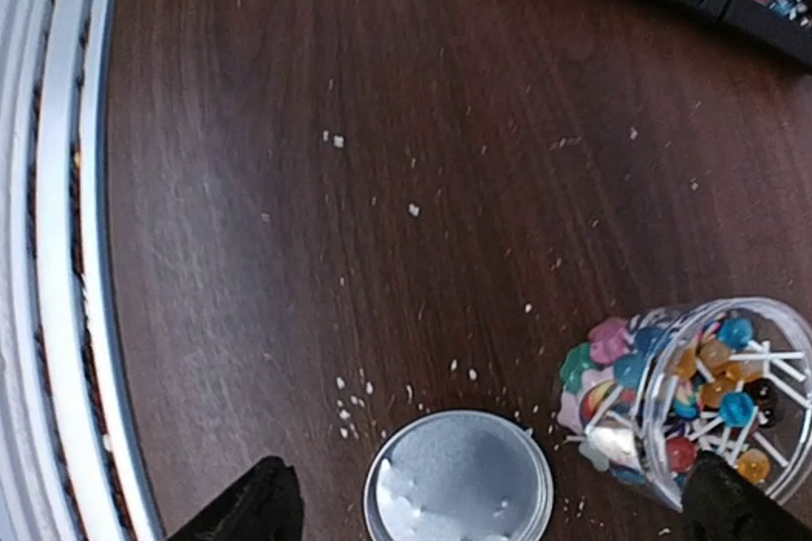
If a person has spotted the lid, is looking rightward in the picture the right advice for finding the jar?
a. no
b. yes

b

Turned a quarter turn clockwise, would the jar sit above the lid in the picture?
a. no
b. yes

a

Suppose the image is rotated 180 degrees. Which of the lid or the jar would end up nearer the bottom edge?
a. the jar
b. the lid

a

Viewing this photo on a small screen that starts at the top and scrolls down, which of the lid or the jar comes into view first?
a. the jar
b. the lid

a

